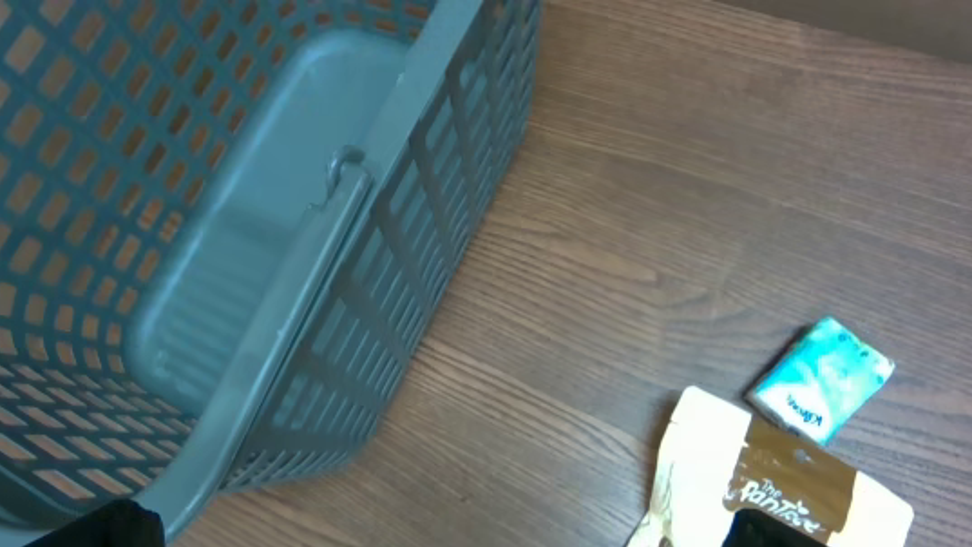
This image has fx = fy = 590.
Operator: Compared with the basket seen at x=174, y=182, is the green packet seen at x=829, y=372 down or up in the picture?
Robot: down
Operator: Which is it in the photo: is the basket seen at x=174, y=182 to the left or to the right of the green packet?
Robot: left
